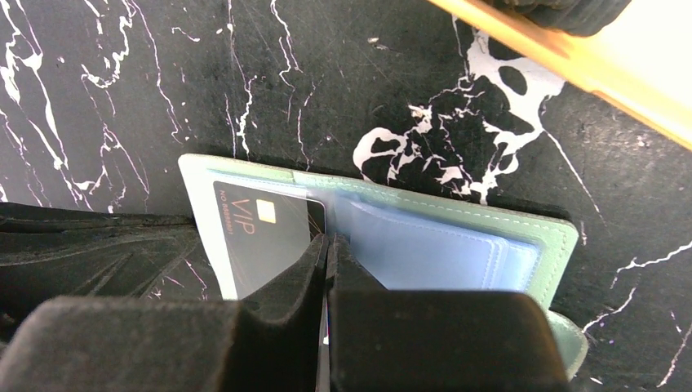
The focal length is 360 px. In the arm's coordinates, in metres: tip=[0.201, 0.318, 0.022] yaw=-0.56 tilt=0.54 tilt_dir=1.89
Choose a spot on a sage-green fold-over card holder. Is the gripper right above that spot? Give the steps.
Sage-green fold-over card holder: pixel (525, 242)
Going straight down, the gripper lands at: (336, 231)
Gap right in the image ~ 0.072 m
Gap up in the image ~ 0.020 m, ignoring height (the point only appears below the landing spot because of the viewpoint)
Image right, in the arm's axes = (cos(yaw), sin(yaw)) = (cos(-0.56), sin(-0.56)) = (0.847, -0.531)
Image up, in the arm's axes = (-sin(yaw), cos(yaw)) = (0.531, 0.847)
Move = gap right * image right + gap up * image up = 0.072 * (0.847, -0.531) + 0.020 * (0.531, 0.847) = (0.072, -0.021) m
Goal = tip + move = (0.201, 0.318) + (0.072, -0.021) = (0.273, 0.297) m
Length of the move = sqrt(0.072**2 + (-0.021)**2) = 0.075 m
Lined up (within 0.02 m)? 0.075 >= 0.02, so no
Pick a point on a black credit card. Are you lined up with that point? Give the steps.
Black credit card: pixel (272, 222)
Going straight down, the gripper lands at: (336, 231)
Gap right in the image ~ -0.026 m
Gap up in the image ~ 0.004 m
Image right, in the arm's axes = (cos(yaw), sin(yaw)) = (cos(-0.56), sin(-0.56)) = (0.847, -0.531)
Image up, in the arm's axes = (-sin(yaw), cos(yaw)) = (0.531, 0.847)
Move = gap right * image right + gap up * image up = -0.026 * (0.847, -0.531) + 0.004 * (0.531, 0.847) = (-0.020, 0.017) m
Goal = tip + move = (0.201, 0.318) + (-0.020, 0.017) = (0.181, 0.335) m
Length of the move = sqrt((-0.020)**2 + 0.017**2) = 0.026 m
Lined up (within 0.02 m)? 0.026 >= 0.02, so no
